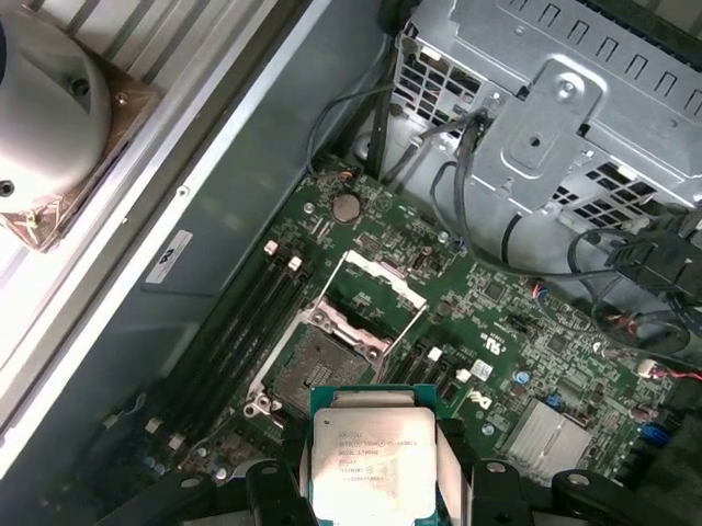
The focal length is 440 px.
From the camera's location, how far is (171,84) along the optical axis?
36.0cm

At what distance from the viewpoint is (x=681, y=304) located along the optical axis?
252 mm

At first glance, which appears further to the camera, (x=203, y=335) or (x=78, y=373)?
(x=203, y=335)

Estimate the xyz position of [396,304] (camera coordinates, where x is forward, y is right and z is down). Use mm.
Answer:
(315, 35, 26)

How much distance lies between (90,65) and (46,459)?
0.283 metres

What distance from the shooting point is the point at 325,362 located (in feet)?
1.019

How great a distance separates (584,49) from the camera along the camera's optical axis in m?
0.242

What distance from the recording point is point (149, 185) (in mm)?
173

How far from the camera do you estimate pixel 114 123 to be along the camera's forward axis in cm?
34.7

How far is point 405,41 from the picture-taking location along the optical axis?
25.7 centimetres

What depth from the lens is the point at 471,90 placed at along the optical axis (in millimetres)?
264

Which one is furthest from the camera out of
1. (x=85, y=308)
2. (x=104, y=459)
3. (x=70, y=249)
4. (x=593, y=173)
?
(x=70, y=249)

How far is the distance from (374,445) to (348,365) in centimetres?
15.8

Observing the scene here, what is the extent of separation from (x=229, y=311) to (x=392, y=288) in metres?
0.119

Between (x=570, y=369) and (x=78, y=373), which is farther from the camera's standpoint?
(x=570, y=369)

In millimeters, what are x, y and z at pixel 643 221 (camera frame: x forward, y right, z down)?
(280, 192, -30)

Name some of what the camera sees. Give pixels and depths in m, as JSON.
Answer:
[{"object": "cpu cover", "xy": [384, 277], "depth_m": 0.318}]

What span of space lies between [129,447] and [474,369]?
253 mm
